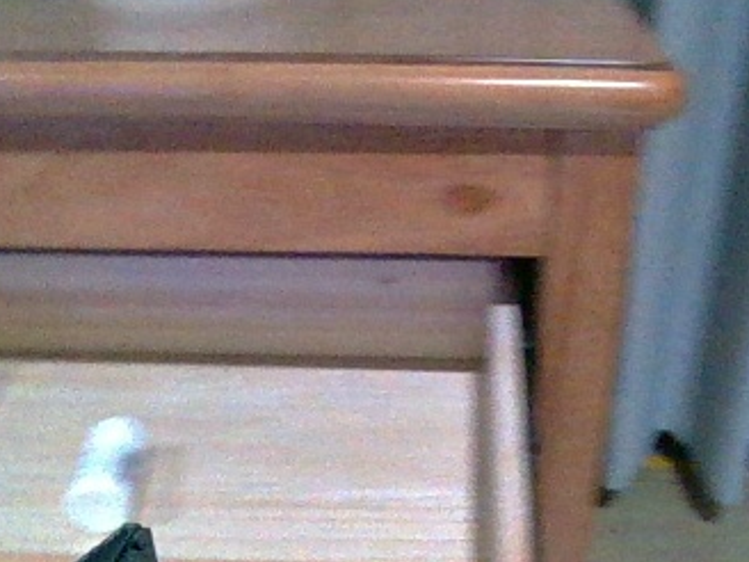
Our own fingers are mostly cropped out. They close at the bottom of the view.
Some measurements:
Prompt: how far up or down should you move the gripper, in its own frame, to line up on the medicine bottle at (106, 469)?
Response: Go 19.4 cm down.

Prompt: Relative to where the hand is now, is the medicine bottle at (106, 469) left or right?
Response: Should be left.

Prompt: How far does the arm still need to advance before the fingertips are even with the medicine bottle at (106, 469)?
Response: Around 27.1 cm to go.

